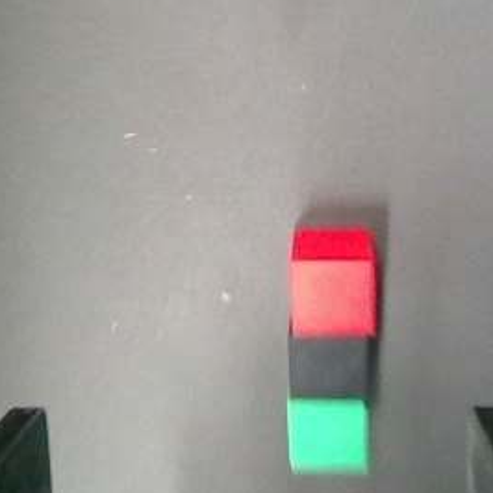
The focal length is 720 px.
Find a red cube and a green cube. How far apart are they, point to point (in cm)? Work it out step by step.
Red cube: at (334, 269), depth ≈ 28.5 cm
Green cube: at (327, 427), depth ≈ 30.7 cm
Offset in the image plane ≈ 7.0 cm
Depth offset = 30.7 - 28.5 = 2.2 cm
Straight-line distance = √(offset in the image plane² + depth offset²) = √(7.0² + 2.2²) = 7.3 cm
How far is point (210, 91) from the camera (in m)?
0.31
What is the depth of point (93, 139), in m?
0.32
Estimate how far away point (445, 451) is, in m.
0.35
